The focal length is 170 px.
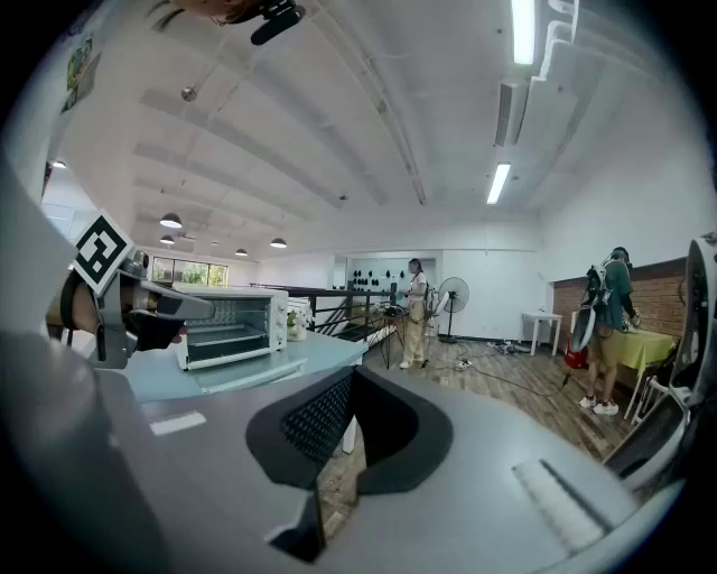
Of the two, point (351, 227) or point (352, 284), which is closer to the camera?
point (351, 227)

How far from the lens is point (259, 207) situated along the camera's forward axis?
14.019ft

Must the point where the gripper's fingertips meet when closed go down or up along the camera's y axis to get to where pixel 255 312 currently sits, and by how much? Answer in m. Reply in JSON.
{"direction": "down", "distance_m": 0.069}

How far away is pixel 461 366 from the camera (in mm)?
2043

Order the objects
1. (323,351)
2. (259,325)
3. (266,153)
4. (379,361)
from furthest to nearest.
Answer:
(266,153) → (379,361) → (323,351) → (259,325)

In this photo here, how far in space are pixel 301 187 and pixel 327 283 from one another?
290.8cm

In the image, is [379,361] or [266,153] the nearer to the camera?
[379,361]

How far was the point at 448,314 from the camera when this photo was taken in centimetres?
350.9

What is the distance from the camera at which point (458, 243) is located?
355.7cm

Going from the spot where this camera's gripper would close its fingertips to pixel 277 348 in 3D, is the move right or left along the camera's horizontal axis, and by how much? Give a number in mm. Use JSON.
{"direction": "left", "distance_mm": 321}

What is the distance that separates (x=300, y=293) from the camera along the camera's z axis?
5.127 feet

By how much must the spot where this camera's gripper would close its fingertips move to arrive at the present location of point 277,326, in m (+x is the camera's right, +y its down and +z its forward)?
(-0.314, 0.119, 0.524)

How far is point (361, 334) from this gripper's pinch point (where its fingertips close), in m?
2.864

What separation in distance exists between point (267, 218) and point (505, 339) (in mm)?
7251

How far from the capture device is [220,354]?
470 millimetres

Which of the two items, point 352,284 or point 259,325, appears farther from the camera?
point 352,284

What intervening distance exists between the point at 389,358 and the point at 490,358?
173.9 cm

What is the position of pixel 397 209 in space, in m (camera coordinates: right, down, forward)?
(1.081, -2.026, 4.280)

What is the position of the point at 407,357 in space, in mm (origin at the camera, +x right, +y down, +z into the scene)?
(705, 1030, 2215)

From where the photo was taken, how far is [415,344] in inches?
88.25

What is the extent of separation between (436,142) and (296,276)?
5.129 metres

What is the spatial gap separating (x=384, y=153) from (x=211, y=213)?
506.5 cm

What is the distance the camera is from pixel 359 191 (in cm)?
391.3

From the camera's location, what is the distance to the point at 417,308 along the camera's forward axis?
2.273 m

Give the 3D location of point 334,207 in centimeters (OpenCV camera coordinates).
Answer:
(-65.1, -217.6, 456.6)

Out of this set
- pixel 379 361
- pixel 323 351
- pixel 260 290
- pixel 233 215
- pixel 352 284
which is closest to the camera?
pixel 260 290

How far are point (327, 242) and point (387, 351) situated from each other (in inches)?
147.97
